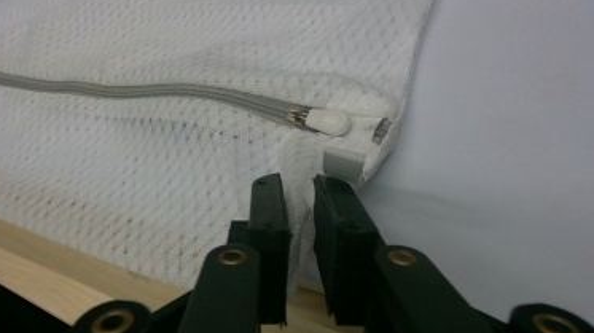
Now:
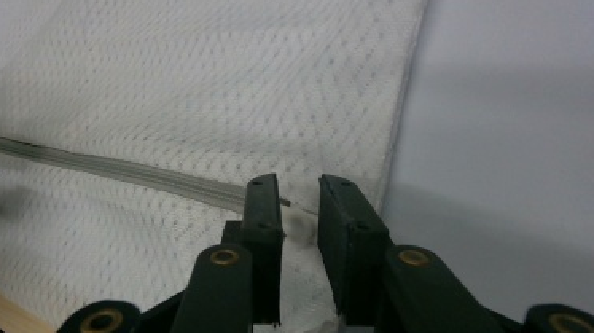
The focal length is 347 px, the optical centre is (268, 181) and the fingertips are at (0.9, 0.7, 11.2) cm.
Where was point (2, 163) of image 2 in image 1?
[15, 97]
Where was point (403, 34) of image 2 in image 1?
[420, 8]
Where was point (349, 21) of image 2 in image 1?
out of view
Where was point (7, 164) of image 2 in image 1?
[21, 98]
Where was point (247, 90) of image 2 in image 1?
[286, 43]
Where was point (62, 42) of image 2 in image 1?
[104, 4]
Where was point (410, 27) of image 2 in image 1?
[424, 5]
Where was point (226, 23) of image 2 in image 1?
out of view
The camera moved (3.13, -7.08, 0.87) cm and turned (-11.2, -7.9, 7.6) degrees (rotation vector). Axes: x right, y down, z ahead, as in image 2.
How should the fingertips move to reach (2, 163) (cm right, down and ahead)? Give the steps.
In image 1: (15, 97)
Lens distortion: small
Without the rotation = (15, 97) rotated by (11.2, 7.9, -7.6) degrees = (58, 63)
Disparity in y = 63 - 163 = -100 px
Pixels from centre = 63 - 181 = -118 px
Depth = (focal length · move down - pixels from centre · move ahead) / disparity = (347 · (-7.08) - (-118) · 0.87) / (-100) = (-2456.76 - (-102.66)) / (-100) = -2354.1 / (-100) = 23.5 cm
Right of the camera ≈ -18.2 cm
Down from the camera ≈ -1.2 cm
From the fingertips = (right, down, depth) - fingertips = (-18.2, -1.2, 23.5) - (0.9, 0.7, 11.2) = (-19.1, -1.9, 12.3) cm
Between the fingers? no
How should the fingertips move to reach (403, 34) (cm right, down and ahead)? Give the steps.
In image 1: (420, 8)
Lens distortion: small
Without the rotation = (420, 8) rotated by (11.2, 7.9, -7.6) degrees = (473, -134)
Disparity in y = -134 - 34 = -168 px
Pixels from centre = -134 - 181 = -315 px
Depth = (focal length · move down - pixels from centre · move ahead) / disparity = (347 · (-7.08) - (-315) · 0.87) / (-168) = (-2456.76 - (-274.05)) / (-168) = -2182.71 / (-168) = 13.0 cm
Right of the camera = (x - centre x) · depth / focal length = (403 - 268) · 13.0 / 347 = 5.1 cm
Down from the camera = (y - centre y) · depth / focal length = (34 - 181) · 13.0 / 347 = -5.5 cm
From the fingertips = (right, down, depth) - fingertips = (5.1, -5.5, 13.0) - (0.9, 0.7, 11.2) = (4.2, -6.2, 1.8) cm
Between the fingers? no
